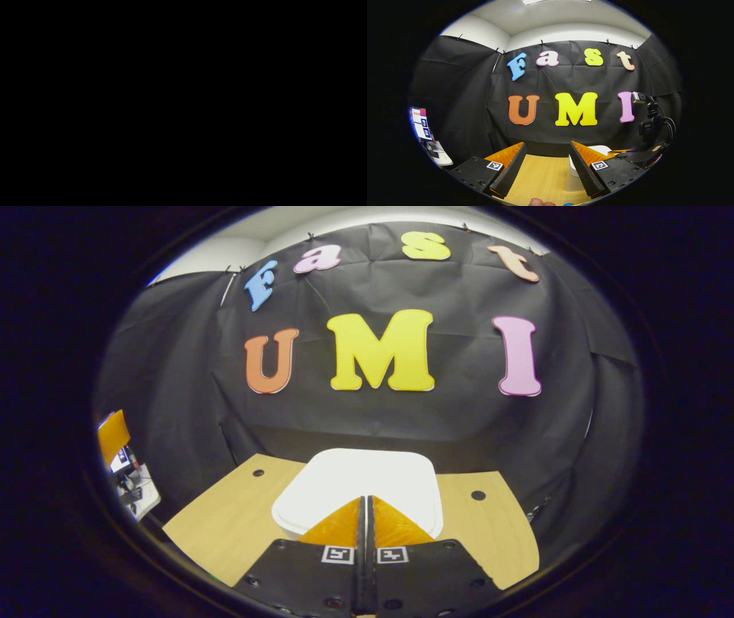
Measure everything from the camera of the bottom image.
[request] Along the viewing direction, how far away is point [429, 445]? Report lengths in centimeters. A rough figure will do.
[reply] 59 centimeters from the camera.
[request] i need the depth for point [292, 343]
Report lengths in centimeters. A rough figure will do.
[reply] That's 61 centimeters.
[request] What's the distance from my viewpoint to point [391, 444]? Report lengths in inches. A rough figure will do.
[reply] The depth is 24 inches.
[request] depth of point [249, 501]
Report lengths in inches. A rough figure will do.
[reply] Point [249, 501] sits about 19 inches away.
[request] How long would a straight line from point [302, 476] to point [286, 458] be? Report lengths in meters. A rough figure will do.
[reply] Looks like 0.60 meters.
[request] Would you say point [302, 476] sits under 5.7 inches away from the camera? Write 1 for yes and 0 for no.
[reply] 0
